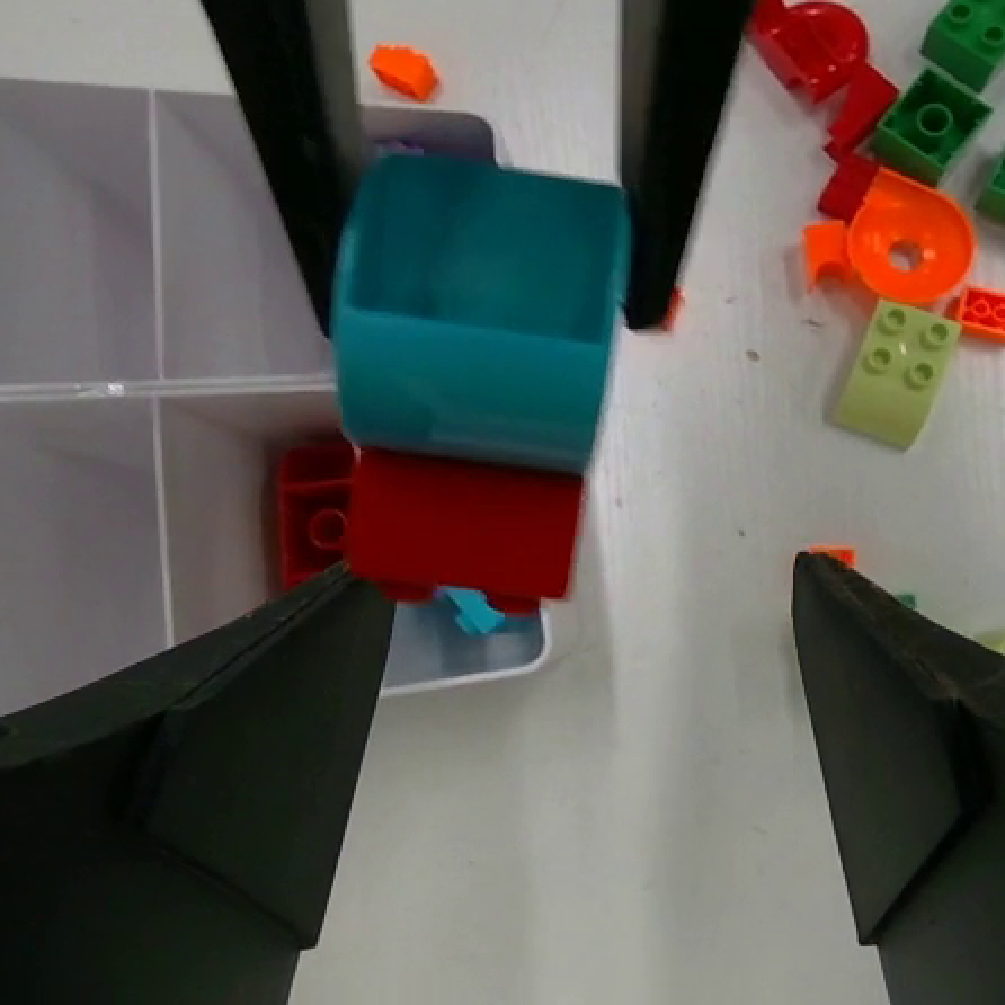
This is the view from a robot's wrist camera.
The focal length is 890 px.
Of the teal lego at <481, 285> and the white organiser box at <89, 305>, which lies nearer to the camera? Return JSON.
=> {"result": "teal lego"}
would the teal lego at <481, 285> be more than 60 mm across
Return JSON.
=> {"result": false}
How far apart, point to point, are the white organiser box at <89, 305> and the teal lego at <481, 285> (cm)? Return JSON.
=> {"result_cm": 25}
